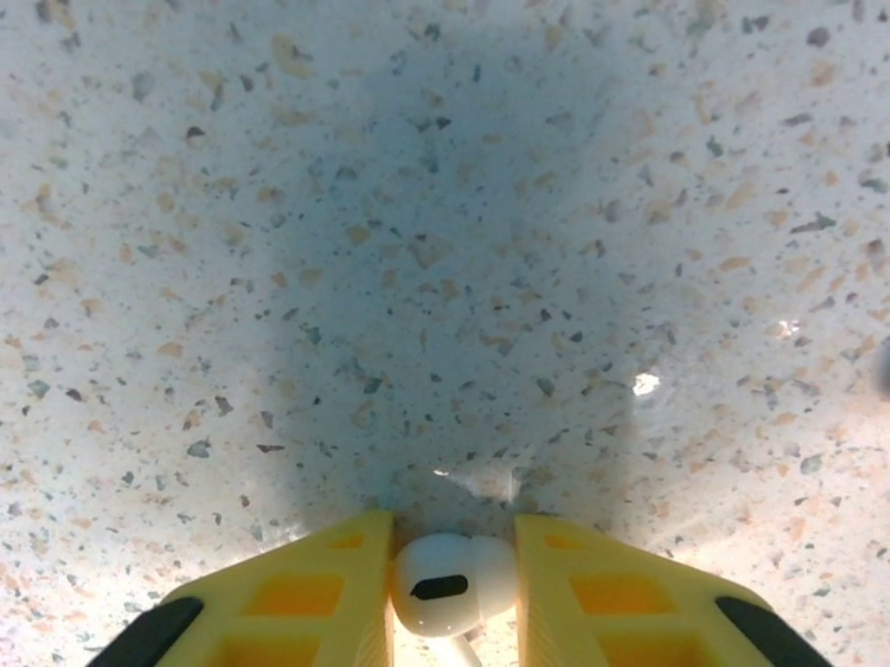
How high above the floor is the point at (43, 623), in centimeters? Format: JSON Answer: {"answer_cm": 0.0}
